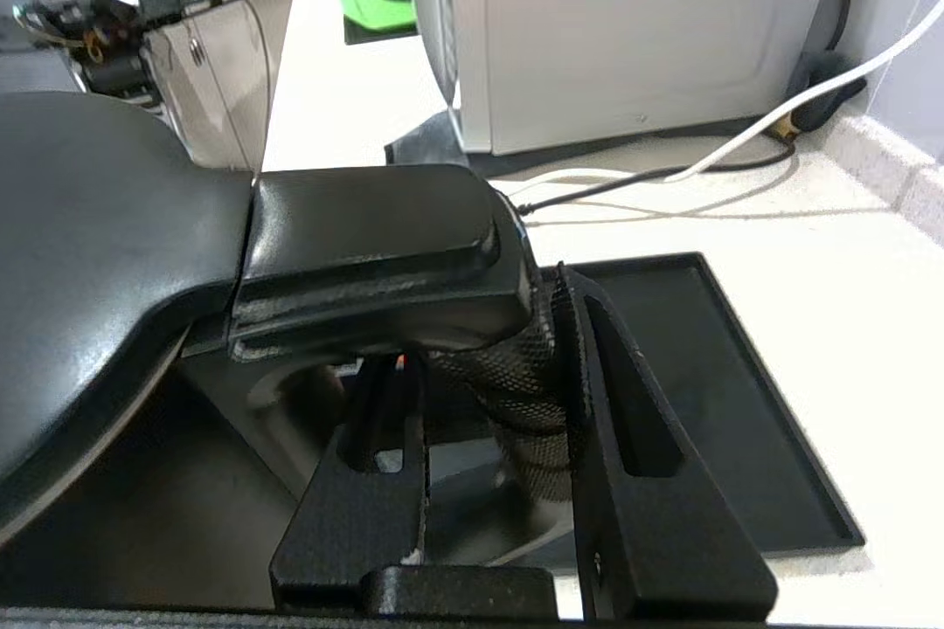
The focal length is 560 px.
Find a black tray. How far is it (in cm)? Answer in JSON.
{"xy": [717, 384], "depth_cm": 38.5}
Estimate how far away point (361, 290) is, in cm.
7.7
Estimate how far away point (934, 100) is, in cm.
46.4
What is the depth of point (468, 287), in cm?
7.8
